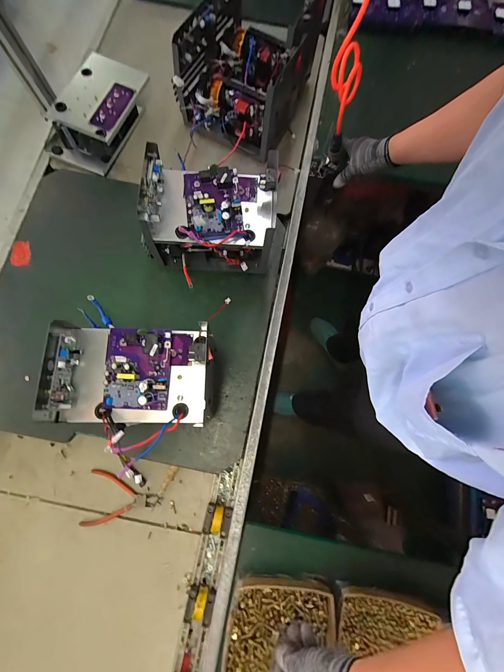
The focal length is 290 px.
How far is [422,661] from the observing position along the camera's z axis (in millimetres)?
298

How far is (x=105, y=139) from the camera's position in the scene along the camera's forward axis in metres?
0.657

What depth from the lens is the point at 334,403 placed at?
1.102m

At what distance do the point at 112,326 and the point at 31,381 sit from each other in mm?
210

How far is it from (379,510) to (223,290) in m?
1.083

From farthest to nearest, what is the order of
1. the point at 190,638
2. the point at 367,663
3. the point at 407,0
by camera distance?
the point at 407,0, the point at 190,638, the point at 367,663

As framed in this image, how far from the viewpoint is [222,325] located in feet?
2.135

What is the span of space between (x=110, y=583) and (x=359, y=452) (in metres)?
1.001

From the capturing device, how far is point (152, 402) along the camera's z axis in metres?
0.451

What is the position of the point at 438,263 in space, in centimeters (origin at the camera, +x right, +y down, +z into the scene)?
(17.5, -6.8, 27.0)

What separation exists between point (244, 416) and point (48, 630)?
22.37 inches

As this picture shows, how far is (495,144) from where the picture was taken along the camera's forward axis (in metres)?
0.238

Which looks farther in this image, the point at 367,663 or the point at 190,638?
the point at 190,638

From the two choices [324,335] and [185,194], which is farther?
[324,335]

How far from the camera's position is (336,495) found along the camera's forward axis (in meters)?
1.184

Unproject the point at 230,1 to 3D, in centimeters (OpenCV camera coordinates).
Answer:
(-5.3, -82.2, 71.0)

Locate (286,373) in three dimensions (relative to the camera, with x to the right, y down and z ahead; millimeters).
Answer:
(163, 175, 1357)

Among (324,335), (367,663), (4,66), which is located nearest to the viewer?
(367,663)

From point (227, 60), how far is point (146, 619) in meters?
1.293

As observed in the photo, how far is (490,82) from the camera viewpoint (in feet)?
1.355

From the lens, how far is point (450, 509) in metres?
0.996

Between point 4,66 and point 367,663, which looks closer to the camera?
point 367,663

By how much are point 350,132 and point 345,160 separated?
27.2cm
